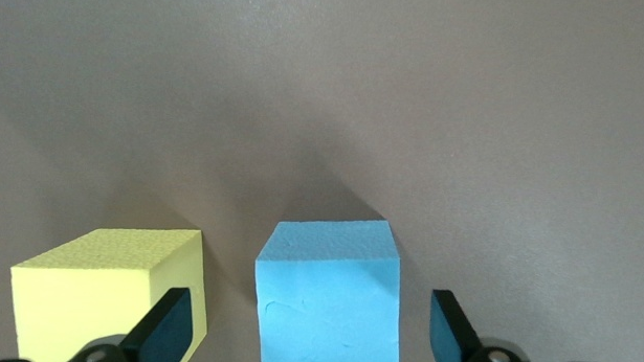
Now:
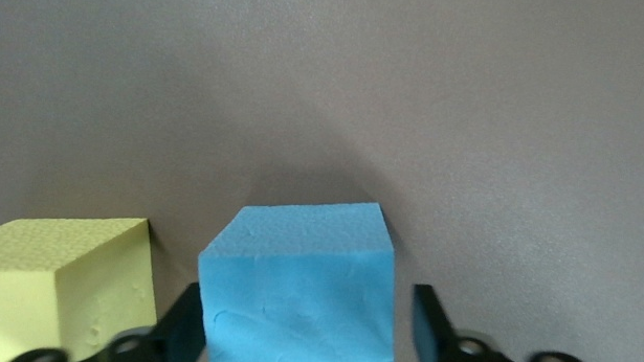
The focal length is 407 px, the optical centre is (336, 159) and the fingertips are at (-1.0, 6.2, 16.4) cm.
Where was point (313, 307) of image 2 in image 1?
[339, 300]
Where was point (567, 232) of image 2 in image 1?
[540, 246]
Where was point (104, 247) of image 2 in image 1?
[175, 252]
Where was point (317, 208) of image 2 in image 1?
[339, 224]
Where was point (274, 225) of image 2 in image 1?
[307, 237]
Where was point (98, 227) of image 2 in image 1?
[165, 236]
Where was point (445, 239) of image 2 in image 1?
[441, 250]
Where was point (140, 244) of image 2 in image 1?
[196, 251]
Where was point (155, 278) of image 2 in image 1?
[205, 279]
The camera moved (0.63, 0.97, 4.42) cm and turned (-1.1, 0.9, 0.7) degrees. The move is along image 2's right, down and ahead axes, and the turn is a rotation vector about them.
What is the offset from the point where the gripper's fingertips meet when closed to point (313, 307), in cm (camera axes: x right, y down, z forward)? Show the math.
Match in image 1: (339, 300)
Lens distortion: small
Without the rotation = (339, 300) rotated by (1.1, -0.9, -0.7) degrees = (334, 291)
Disparity in x = 334 − 313 = 21 px
Pixels from centre = 334 − 336 = -2 px
Depth = (focal length × move right − pixels from centre × move ahead) ÷ disparity = (407 × 0.63 − (-2) × 4.42) ÷ 21 = (256.41 − (-8.84)) ÷ 21 = 265.25 ÷ 21 = 12.6 cm
Right of the camera = (x − centre x) × depth ÷ focal length = (313 − 336) × 12.6 ÷ 407 = -0.7 cm
Down from the camera = (y − centre y) × depth ÷ focal length = (307 − 159) × 12.6 ÷ 407 = 4.6 cm
Offset = (right, down, depth) − fingertips = (-0.7, 4.6, 12.6) − (-1.0, 6.2, 16.4) = (0.3, -1.6, -3.8) cm
If I closed now, would that point be between the fingertips? no
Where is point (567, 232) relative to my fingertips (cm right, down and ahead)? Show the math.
Match in image 1: (540, 246)
Lens distortion: small
Without the rotation = (540, 246) rotated by (1.1, -0.9, -0.7) degrees = (532, 235)
Disparity in x = 532 − 567 = -35 px
Pixels from centre = 532 − 336 = 196 px
Depth = (focal length × move right − pixels from centre × move ahead) ÷ disparity = (407 × 0.63 − 196 × 4.42) ÷ (-35) = (256.41 − 866.32) ÷ (-35) = -609.91 ÷ (-35) = 17.4 cm
Right of the camera = (x − centre x) × depth ÷ focal length = (567 − 336) × 17.4 ÷ 407 = 9.9 cm
Down from the camera = (y − centre y) × depth ÷ focal length = (232 − 159) × 17.4 ÷ 407 = 3.1 cm
Offset = (right, down, depth) − fingertips = (9.9, 3.1, 17.4) − (-1.0, 6.2, 16.4) = (10.9, -3.1, 1.0) cm
If I closed now, would that point be between the fingertips? no
